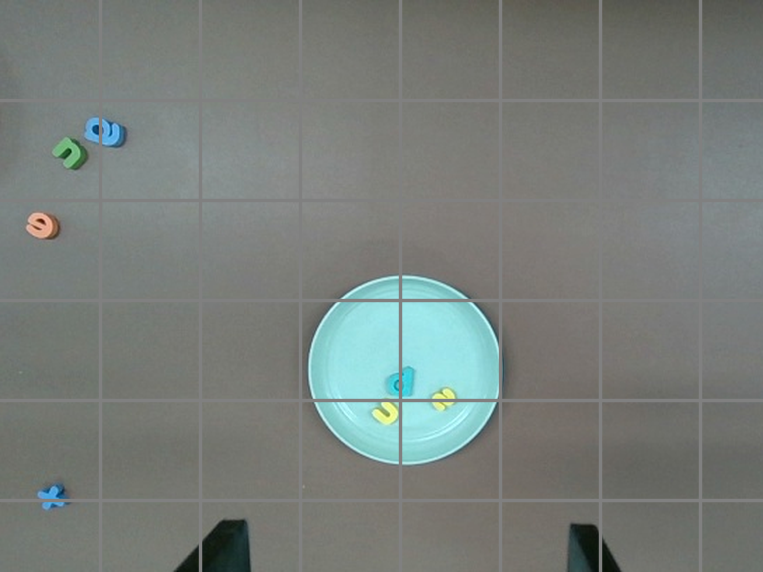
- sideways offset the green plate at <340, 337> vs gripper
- left by 9.9 centimetres
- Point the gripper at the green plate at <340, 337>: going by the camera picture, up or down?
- up
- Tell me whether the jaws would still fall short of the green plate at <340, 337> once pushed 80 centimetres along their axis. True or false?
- false
